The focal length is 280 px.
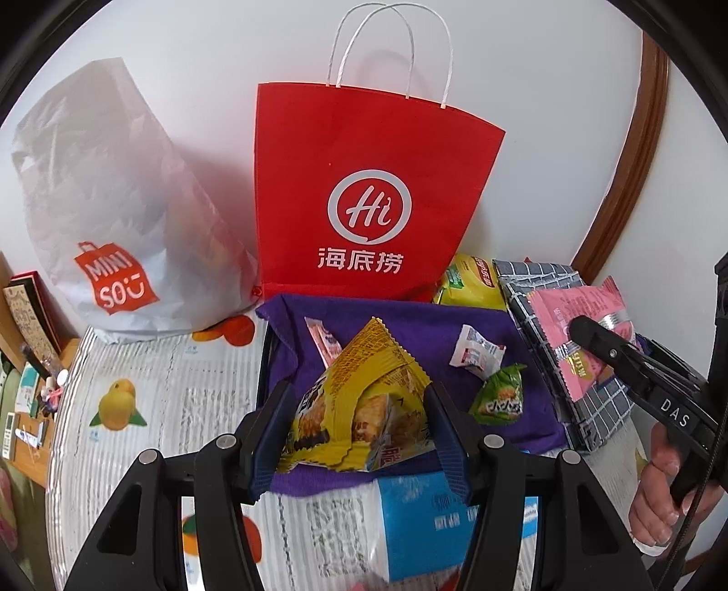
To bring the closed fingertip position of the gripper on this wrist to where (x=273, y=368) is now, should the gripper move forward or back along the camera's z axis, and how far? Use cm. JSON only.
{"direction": "forward", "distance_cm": 13.9}

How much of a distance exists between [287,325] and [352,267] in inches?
3.90

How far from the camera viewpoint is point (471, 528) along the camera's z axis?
0.15 meters

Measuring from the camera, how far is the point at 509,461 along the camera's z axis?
0.199 ft

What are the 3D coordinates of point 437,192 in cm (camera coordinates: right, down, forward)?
(7.9, -12.3, 25.3)

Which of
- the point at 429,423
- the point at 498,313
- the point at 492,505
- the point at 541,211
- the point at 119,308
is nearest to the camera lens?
the point at 492,505

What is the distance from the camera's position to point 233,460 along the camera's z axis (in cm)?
6.6

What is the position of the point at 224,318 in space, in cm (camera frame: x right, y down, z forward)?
(-16.9, 0.4, 32.4)

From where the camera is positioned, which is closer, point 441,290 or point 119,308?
point 119,308

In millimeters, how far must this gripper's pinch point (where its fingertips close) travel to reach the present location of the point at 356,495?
154

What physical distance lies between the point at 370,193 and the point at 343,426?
0.23m

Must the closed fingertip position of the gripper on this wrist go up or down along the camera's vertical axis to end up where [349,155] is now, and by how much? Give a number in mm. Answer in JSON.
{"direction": "up", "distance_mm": 176}

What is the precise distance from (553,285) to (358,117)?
1.456 ft

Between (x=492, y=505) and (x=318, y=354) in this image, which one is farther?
(x=318, y=354)

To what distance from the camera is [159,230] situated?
0.19 m

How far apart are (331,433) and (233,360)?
250mm

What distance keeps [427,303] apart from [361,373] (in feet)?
0.91

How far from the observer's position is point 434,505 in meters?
0.17

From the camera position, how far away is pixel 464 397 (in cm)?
30.6

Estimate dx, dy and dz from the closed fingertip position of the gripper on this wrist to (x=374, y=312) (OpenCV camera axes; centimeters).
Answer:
(1.9, -3.9, 21.7)

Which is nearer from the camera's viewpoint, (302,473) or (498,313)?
(302,473)

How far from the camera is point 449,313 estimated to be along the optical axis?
36.4 cm

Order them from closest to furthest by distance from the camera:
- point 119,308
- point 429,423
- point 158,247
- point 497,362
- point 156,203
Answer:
1. point 429,423
2. point 156,203
3. point 158,247
4. point 119,308
5. point 497,362

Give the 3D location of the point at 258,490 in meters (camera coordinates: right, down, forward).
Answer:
(-0.028, 0.049, 0.064)

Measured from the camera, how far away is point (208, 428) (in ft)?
0.76

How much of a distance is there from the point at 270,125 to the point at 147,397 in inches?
11.71

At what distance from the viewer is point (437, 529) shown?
15.4 cm
